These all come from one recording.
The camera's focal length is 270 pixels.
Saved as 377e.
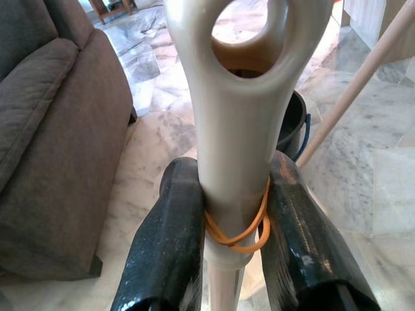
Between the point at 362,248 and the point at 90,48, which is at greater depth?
the point at 90,48
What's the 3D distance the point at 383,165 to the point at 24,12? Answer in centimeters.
125.7 centimetres
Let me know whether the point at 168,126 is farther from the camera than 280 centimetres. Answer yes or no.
no
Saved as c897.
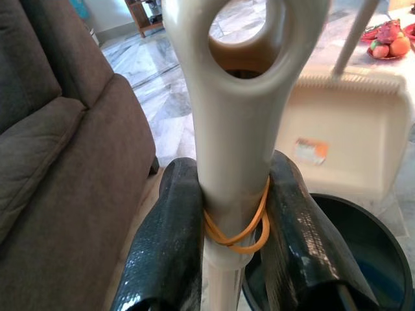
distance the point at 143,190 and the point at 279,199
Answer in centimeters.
101.3 centimetres
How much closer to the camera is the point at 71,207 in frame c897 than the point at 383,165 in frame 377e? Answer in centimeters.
23.0 centimetres
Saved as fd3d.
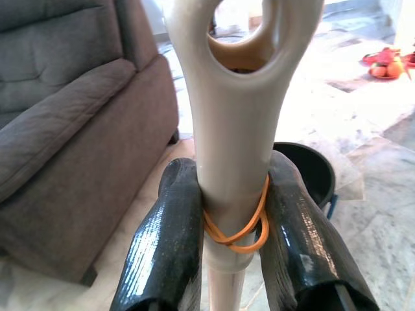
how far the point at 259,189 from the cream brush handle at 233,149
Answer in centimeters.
1.7 centimetres
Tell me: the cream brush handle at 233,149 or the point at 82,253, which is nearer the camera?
the cream brush handle at 233,149
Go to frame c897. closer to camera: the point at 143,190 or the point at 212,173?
the point at 212,173
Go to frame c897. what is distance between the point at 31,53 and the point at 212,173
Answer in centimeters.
75.7 centimetres
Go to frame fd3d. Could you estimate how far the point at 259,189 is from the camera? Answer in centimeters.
7.4 centimetres
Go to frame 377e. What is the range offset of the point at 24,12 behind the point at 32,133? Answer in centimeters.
19.5 centimetres
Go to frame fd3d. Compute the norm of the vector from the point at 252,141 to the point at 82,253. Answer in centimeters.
92.6 centimetres
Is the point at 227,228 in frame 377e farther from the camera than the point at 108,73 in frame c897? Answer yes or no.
no
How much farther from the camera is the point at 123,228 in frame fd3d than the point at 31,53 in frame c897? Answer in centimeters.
43.6 centimetres
